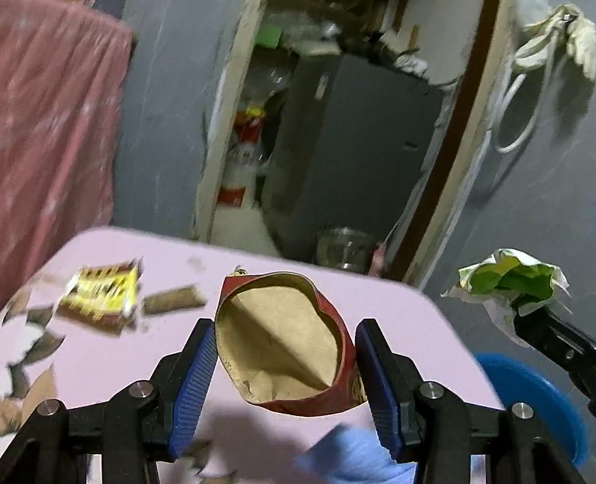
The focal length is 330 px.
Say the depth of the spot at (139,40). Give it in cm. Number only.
53.0
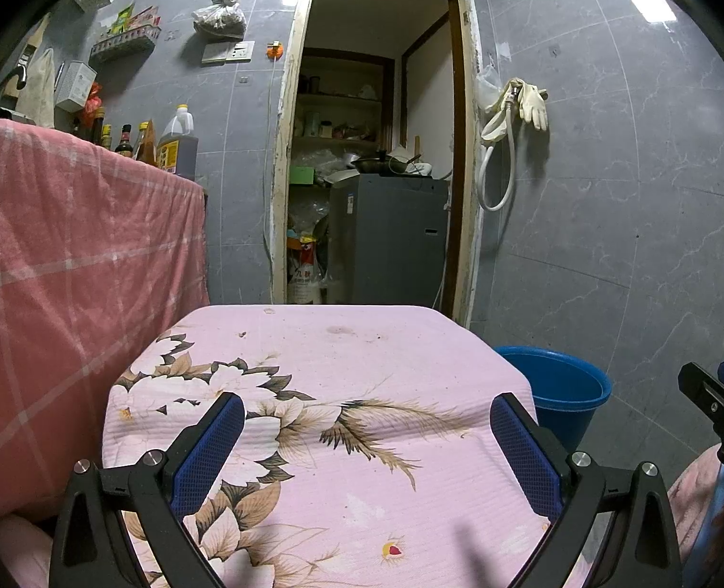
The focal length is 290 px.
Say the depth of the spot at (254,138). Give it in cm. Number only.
76.7
